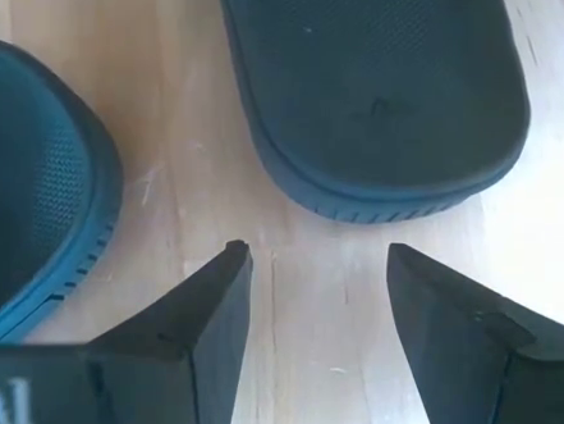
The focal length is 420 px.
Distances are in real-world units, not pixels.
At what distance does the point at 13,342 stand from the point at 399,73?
0.407ft

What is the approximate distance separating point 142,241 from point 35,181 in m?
0.035

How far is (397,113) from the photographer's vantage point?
111mm

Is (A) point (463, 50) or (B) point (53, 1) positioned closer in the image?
(A) point (463, 50)

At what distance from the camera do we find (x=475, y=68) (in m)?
0.115

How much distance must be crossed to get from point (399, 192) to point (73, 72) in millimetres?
110

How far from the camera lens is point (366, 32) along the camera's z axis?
0.379 feet

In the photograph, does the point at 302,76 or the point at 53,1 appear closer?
the point at 302,76

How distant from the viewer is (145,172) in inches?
5.10

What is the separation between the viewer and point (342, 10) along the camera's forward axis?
116 millimetres

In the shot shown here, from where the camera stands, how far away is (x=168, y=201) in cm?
12.8

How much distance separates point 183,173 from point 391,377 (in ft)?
0.285

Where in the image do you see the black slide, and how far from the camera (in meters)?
(375, 82), 0.112 meters

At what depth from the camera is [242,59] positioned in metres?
0.112

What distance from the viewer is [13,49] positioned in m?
0.107

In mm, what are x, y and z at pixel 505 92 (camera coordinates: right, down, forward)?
(62, -33, 115)

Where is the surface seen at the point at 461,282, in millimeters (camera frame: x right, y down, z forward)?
(37, 15, 87)

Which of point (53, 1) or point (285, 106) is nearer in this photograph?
point (285, 106)
